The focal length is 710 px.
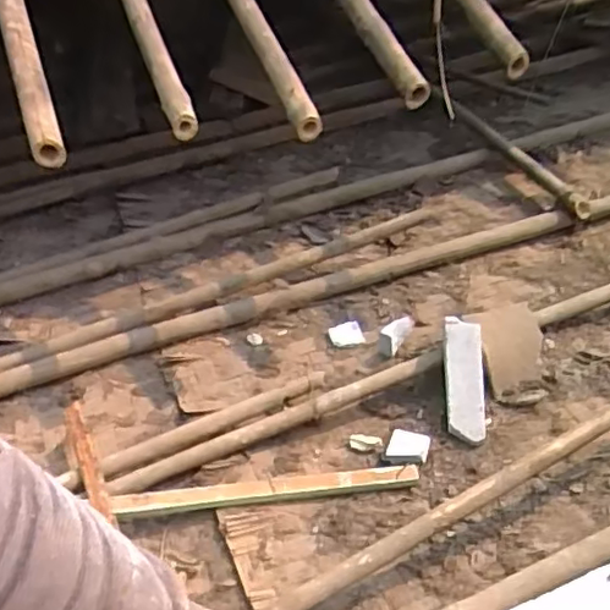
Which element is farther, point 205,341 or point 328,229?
point 328,229

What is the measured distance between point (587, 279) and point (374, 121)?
107.2 centimetres

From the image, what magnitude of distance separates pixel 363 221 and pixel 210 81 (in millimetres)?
926

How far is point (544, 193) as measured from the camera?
204.2 centimetres

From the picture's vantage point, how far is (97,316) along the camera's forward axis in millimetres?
1837

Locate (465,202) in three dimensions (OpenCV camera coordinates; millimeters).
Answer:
(480, -307, 2116)

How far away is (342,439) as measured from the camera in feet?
4.880

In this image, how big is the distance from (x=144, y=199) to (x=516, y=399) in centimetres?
134.3

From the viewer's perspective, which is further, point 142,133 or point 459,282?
point 142,133

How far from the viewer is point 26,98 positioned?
1.309 metres

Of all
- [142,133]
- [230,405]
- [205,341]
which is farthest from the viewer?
[142,133]

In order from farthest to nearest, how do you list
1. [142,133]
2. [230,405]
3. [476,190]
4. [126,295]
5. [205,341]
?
[142,133], [476,190], [126,295], [205,341], [230,405]

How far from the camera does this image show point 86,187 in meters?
2.322

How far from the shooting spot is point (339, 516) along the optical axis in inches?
52.41

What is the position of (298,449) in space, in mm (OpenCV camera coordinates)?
(-13, 300, 1470)

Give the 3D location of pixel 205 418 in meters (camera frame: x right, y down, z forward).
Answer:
(-0.205, 0.236, 1.477)

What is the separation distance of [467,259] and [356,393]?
597mm

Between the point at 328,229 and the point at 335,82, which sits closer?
the point at 328,229

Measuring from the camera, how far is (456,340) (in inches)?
58.89

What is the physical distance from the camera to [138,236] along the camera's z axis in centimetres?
209.8

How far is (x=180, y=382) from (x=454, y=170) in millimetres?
1160

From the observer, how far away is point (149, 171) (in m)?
2.368

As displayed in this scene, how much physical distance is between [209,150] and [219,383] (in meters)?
1.069
